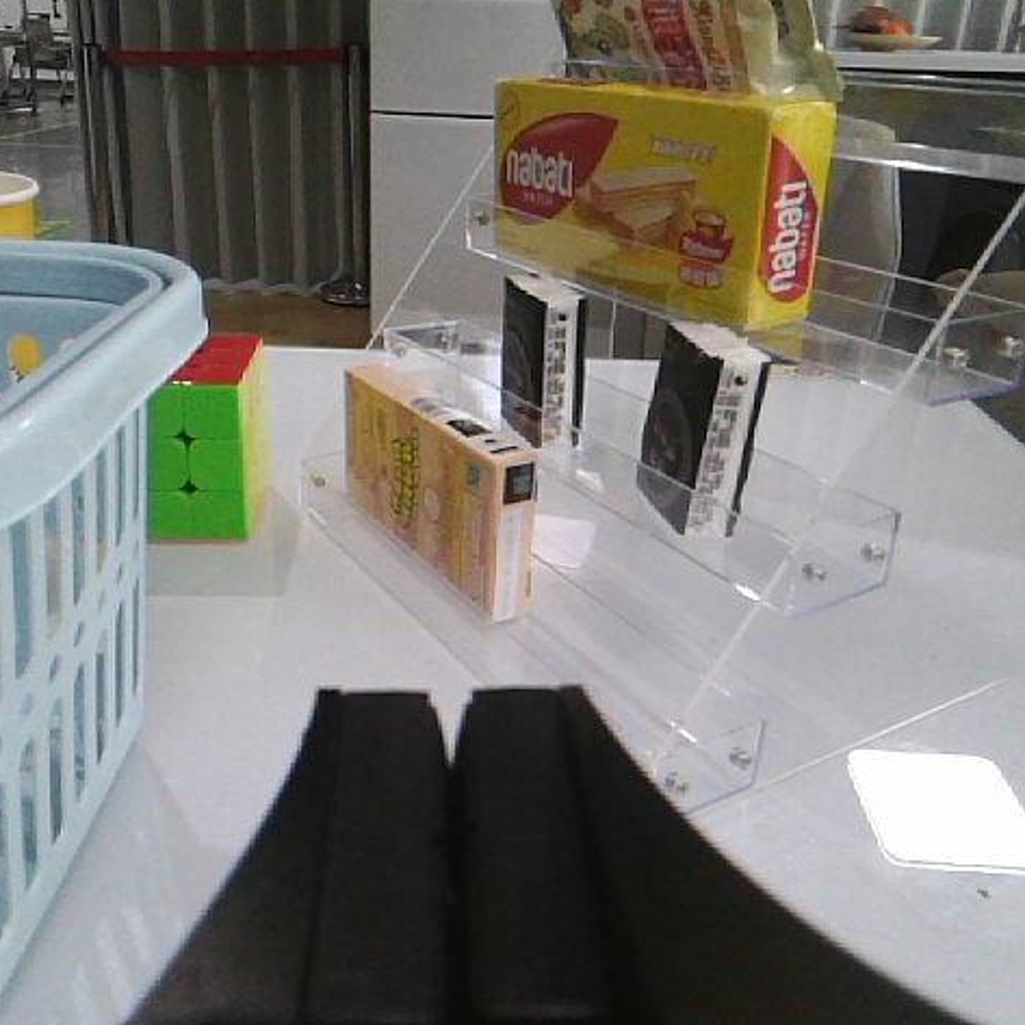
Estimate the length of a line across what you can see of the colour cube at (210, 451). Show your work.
Physical span ≈ 11.7 cm
Opposite edges: (210, 336), (210, 540)
Span in pixels = 540 - 336 = 204 px
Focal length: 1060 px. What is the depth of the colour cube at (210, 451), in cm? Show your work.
Depth = focal length · physical span / span in pixels = 1060 · 11.7 / 204 = 60.8 cm
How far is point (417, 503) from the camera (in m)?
0.538
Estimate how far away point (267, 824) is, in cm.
8.9
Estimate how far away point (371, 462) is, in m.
0.578
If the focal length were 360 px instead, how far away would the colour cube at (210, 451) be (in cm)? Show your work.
Depth = focal length · physical span / span in pixels = 360 · 11.7 / 204 = 20.6 cm
